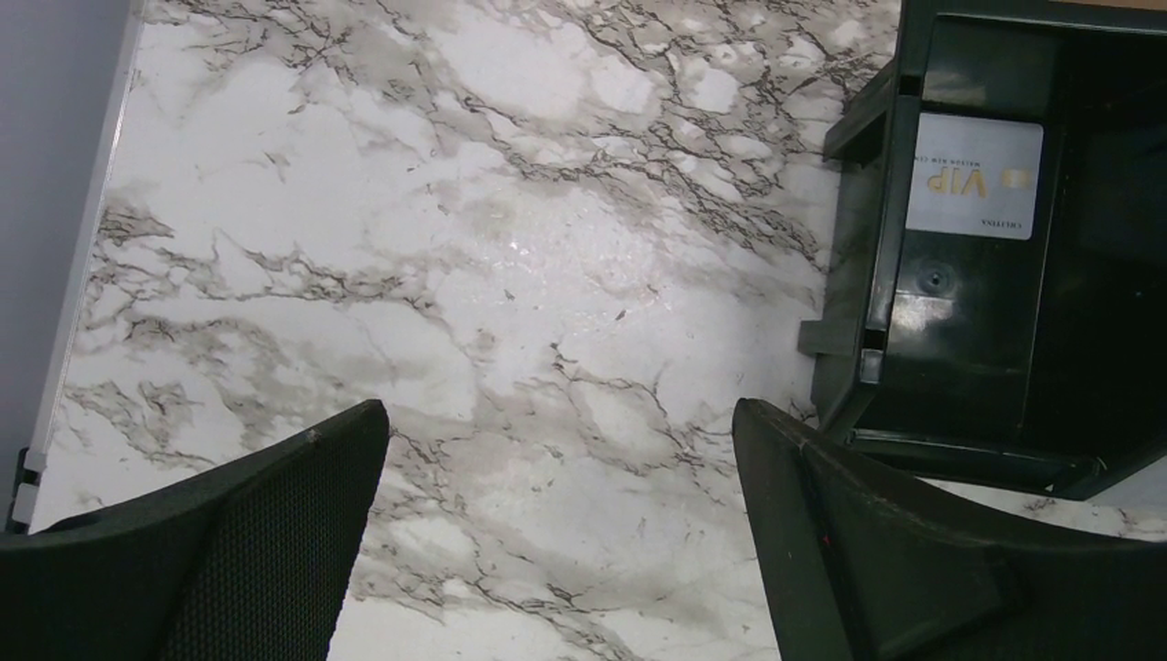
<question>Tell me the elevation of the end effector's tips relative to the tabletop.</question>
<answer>about 14.4 cm</answer>
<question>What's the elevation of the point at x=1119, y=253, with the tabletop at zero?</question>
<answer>about 4.1 cm</answer>
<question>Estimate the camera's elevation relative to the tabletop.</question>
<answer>about 29.2 cm</answer>
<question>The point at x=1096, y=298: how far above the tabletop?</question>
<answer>about 3.3 cm</answer>
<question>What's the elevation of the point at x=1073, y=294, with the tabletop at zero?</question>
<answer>about 2.0 cm</answer>
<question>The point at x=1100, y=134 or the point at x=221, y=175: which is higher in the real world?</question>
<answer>the point at x=1100, y=134</answer>
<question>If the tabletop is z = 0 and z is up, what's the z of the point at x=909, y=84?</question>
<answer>about 7.8 cm</answer>
